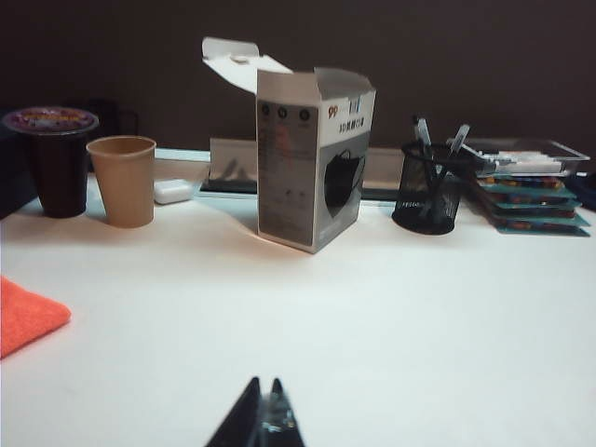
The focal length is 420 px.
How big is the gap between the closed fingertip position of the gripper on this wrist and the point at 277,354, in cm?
24.8

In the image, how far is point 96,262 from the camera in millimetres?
437

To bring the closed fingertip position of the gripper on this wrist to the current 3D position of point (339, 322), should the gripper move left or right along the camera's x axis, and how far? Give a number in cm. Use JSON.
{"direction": "right", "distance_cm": 3.9}

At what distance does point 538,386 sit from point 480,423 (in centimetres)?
6.9

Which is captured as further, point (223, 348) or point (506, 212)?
point (506, 212)

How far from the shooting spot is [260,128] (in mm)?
451

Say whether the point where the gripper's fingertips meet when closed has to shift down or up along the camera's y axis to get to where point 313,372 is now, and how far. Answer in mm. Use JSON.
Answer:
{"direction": "down", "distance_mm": 74}

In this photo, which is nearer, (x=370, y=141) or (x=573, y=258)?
(x=573, y=258)

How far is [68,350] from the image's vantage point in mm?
324

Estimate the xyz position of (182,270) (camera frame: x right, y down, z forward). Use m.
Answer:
(-0.127, 0.047, 0.433)

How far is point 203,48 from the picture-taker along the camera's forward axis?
46.3cm

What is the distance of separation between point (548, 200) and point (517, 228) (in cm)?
6.8

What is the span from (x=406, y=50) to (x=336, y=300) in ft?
1.447

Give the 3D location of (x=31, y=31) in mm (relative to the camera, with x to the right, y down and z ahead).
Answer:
(-419, -295, 643)

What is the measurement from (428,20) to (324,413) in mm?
582

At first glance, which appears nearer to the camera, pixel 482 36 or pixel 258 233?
pixel 258 233

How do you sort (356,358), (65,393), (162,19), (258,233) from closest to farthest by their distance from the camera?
(65,393) → (356,358) → (258,233) → (162,19)

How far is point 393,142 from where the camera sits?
72.2 centimetres

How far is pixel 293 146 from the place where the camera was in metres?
0.438

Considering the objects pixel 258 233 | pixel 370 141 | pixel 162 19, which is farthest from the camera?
pixel 370 141

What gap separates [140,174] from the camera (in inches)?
19.18

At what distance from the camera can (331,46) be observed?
0.653 m

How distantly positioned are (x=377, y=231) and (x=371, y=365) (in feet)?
0.787

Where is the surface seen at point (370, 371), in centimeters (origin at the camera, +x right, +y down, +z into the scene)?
(4.9, 11.2, 32.5)

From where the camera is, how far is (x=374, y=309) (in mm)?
394

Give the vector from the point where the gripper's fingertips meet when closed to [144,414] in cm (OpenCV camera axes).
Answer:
(-9.6, 8.7, 18.3)

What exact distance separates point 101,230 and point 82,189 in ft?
0.211
